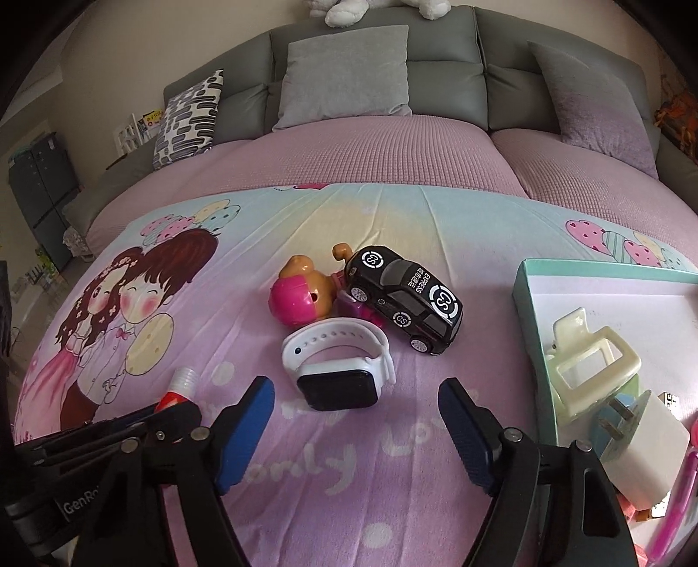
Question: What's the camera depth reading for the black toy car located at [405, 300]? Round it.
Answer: The estimated depth of the black toy car located at [405, 300] from the camera is 13 cm.

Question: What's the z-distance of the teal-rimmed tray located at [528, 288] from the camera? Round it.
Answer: The teal-rimmed tray located at [528, 288] is at a depth of 13 cm.

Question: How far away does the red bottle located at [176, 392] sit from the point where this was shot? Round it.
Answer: The distance from the camera to the red bottle located at [176, 392] is 13 cm.

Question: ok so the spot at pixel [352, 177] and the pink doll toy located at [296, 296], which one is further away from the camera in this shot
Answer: Of the pair the spot at pixel [352, 177] and the pink doll toy located at [296, 296], the one farther out is the spot at pixel [352, 177].

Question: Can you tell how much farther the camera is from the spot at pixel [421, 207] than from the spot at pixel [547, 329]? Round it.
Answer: Depth-wise, the spot at pixel [421, 207] exceeds the spot at pixel [547, 329] by 10 cm.

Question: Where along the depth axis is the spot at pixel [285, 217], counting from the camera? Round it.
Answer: Relative to the camera, the spot at pixel [285, 217] sits at a depth of 26 cm.

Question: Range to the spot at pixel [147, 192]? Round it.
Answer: The spot at pixel [147, 192] lies at roughly 63 cm from the camera.

